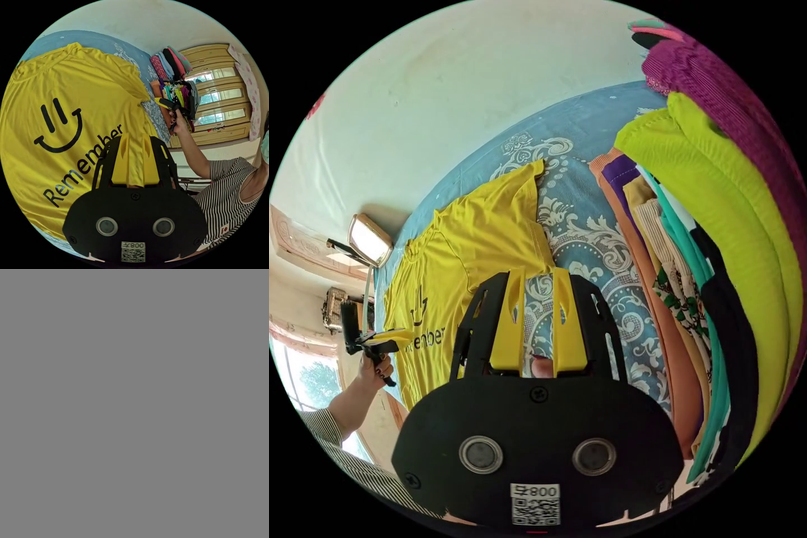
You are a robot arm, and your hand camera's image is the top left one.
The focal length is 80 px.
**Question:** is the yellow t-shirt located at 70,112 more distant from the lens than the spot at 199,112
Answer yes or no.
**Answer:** No

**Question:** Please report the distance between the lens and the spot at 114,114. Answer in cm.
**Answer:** ~33 centimeters

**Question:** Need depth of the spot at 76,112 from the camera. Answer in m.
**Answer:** ~0.21 meters

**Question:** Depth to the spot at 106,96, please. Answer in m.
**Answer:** ~0.31 meters

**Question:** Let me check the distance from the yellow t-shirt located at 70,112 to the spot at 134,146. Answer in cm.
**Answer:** ~31 centimeters

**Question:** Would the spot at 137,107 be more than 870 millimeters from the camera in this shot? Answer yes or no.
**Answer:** No

